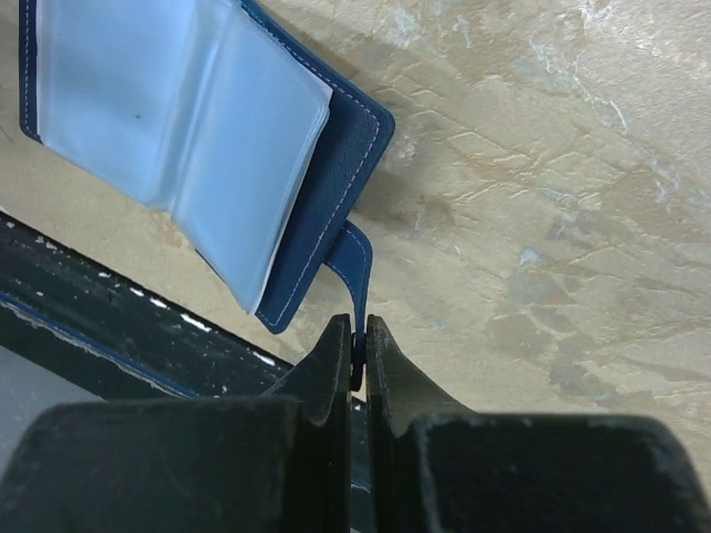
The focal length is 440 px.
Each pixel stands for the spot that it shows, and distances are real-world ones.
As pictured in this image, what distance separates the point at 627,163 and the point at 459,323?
0.093 m

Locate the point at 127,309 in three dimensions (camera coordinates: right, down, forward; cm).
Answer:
(-13.6, 2.1, 24.9)

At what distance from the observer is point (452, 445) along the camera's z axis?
0.032 meters

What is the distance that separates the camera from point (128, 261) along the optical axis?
0.764ft

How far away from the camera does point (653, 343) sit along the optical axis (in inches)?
7.14

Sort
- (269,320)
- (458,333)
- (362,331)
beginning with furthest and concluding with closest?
(458,333), (269,320), (362,331)

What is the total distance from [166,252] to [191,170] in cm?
6.6

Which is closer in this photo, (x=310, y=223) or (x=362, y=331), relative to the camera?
(x=362, y=331)

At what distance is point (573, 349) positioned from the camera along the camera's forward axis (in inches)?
7.58

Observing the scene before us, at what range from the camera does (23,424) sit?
13.67 inches

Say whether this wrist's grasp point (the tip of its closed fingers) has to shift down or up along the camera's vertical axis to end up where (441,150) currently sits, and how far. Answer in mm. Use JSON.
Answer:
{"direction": "up", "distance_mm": 63}

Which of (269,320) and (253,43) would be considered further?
(269,320)

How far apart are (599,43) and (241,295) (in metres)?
0.152

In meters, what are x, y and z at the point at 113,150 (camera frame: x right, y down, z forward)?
(-0.105, -0.052, 0.181)

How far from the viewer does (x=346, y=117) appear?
131mm

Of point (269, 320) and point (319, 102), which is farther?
point (269, 320)

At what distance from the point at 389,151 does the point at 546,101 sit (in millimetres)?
57

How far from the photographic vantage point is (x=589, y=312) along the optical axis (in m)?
0.181

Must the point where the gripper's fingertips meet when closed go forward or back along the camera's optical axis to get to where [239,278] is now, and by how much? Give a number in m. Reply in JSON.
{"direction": "forward", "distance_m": 0.025}

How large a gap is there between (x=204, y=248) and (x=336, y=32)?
0.319 ft

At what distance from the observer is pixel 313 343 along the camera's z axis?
23.1 cm

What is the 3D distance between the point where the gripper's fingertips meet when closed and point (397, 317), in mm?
61

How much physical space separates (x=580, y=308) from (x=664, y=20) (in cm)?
10.4

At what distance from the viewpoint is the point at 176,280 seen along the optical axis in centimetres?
23.2

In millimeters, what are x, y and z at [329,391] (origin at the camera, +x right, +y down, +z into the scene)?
(-7, 23, 83)

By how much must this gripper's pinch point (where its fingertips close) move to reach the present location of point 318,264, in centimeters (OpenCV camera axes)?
(-1.5, -2.1, 0.8)

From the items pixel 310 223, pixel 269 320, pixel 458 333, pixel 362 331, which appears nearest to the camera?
pixel 362 331
